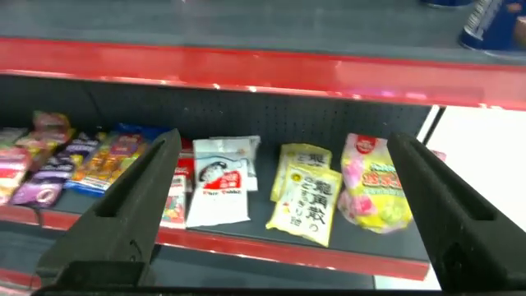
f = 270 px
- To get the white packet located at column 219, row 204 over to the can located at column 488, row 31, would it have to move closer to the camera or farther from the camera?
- Closer.
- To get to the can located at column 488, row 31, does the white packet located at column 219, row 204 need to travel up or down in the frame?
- Up.
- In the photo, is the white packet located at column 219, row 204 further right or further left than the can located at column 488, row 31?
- Left.
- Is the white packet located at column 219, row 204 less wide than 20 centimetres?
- Yes.
